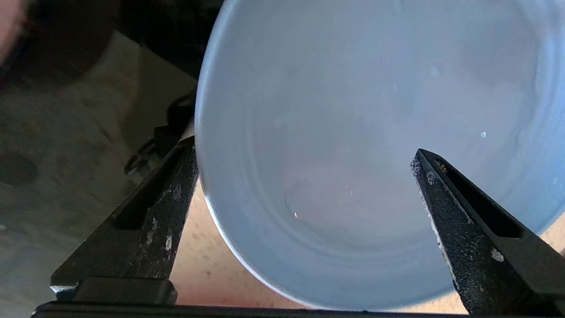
**What's the camera depth reading for the surface at (209, 243) in m? Round it.**
0.16 m

**Distance of the surface at (200, 223) from the lens in m? Round it.**
0.15 m

**Guess how far the surface at (208, 269) is from the lens. I need it in m. Round it.**
0.16 m

**Could you tell me how far apart the surface at (208, 269) and the surface at (200, 223) really are in m? Round it.**
0.03 m

